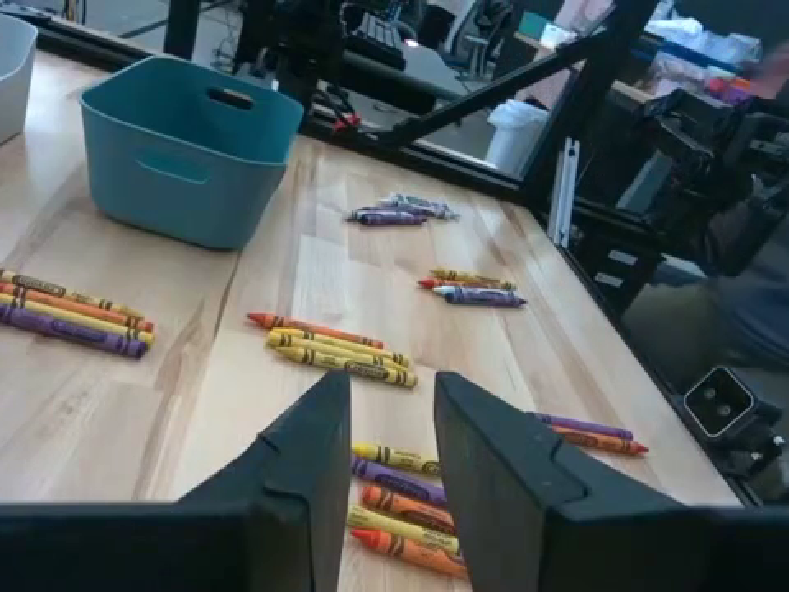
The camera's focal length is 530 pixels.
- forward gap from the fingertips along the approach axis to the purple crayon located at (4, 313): 0.157 m
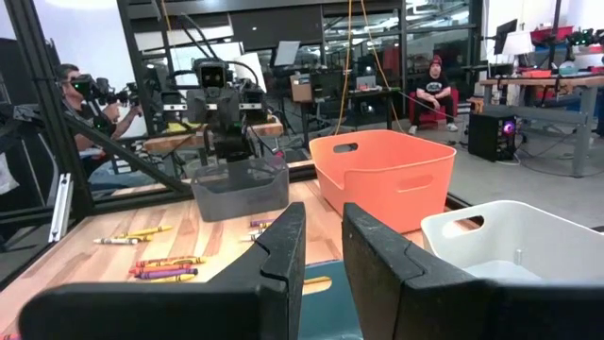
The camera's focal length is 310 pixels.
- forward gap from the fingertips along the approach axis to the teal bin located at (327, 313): 0.132 m
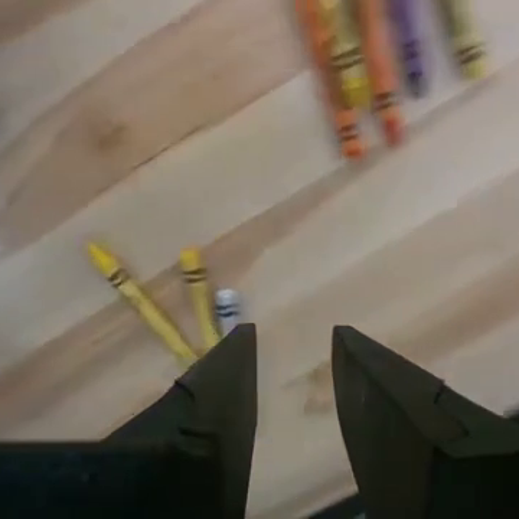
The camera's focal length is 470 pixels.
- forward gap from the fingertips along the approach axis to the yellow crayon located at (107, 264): 0.104 m
